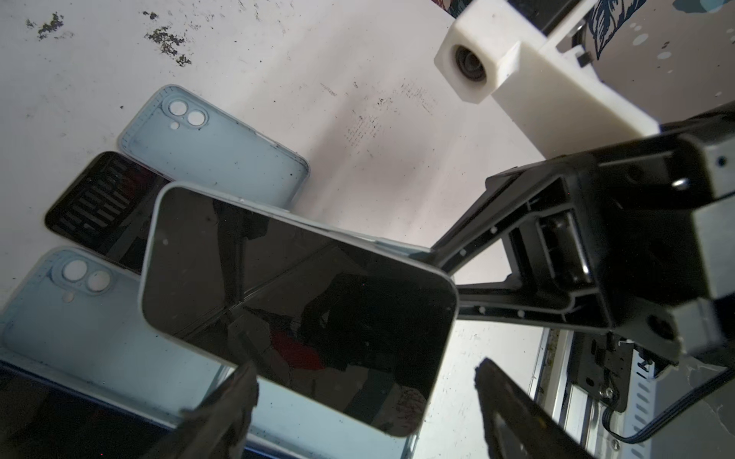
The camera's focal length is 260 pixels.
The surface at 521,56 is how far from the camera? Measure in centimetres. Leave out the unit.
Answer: 10.5
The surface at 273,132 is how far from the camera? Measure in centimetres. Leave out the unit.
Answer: 26.4
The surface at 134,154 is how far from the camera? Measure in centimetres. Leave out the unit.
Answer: 22.5
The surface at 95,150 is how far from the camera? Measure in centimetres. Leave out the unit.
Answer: 22.0
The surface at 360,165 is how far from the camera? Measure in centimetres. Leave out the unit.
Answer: 28.0
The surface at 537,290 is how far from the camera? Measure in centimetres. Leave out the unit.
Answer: 11.8
